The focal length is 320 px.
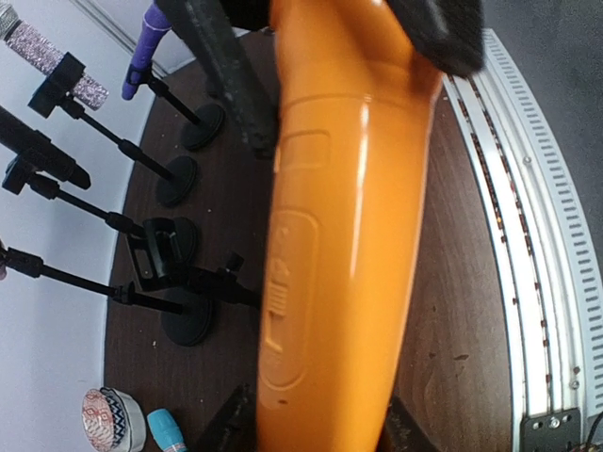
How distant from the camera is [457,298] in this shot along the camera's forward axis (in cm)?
32.4

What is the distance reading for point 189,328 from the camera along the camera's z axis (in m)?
0.440

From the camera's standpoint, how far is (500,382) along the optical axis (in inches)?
10.78

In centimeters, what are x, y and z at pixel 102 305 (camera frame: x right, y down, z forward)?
(-46.2, 15.5, 59.1)

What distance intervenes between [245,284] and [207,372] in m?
0.145

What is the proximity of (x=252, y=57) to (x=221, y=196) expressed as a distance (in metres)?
0.359

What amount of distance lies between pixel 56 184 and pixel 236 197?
28.2cm

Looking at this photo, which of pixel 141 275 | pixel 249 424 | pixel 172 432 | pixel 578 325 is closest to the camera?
pixel 249 424

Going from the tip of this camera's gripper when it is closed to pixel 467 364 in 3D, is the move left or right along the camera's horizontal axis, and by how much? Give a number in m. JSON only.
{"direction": "right", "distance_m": 0.170}

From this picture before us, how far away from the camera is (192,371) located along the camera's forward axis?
17.07 inches

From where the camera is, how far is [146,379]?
46.7 cm

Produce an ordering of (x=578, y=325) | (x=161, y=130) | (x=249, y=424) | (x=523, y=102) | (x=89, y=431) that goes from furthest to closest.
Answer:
1. (x=161, y=130)
2. (x=89, y=431)
3. (x=523, y=102)
4. (x=578, y=325)
5. (x=249, y=424)

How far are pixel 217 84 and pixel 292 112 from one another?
0.094 feet

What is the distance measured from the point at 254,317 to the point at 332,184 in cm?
39.3

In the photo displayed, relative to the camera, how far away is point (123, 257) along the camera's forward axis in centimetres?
59.5

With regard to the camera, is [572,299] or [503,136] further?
[503,136]

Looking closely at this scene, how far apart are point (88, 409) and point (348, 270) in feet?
2.125

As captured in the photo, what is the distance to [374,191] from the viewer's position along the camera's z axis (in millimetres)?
55

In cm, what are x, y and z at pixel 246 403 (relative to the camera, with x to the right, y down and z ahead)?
(-1.8, 4.7, 7.9)

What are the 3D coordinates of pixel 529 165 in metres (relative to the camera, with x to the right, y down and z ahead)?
(0.277, -0.089, 0.331)

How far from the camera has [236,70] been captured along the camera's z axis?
2.93 inches

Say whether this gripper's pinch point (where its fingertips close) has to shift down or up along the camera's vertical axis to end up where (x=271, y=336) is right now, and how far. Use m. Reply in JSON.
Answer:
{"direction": "up", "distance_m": 0.032}

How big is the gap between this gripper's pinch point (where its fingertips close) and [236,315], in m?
0.361

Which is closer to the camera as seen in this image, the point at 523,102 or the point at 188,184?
the point at 523,102

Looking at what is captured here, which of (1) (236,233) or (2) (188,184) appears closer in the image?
(1) (236,233)

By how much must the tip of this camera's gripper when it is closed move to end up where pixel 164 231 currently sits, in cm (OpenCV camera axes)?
(-10.8, -5.6, 12.4)

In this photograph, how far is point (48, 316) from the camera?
46.6 centimetres
